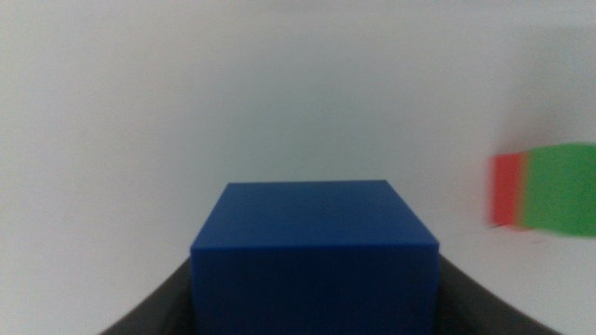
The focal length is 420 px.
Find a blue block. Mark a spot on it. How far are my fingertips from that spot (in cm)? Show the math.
Where the fingertips would meet: at (311, 277), depth ≈ 11.9 cm
Blue block: at (315, 251), depth ≈ 9.2 cm
Forward = object depth − fingertip depth = 9.2 − 11.9 = -2.7 cm
Right of the fingertips ≈ 0.0 cm
Down from the fingertips ≈ -1.3 cm
Distance = √(forward² + right² + down²) = √((-2.7)² + 0.0² + (-1.3)²) = 3.0 cm
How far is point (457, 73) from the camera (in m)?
0.322
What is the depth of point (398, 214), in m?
0.118
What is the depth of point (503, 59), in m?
0.322
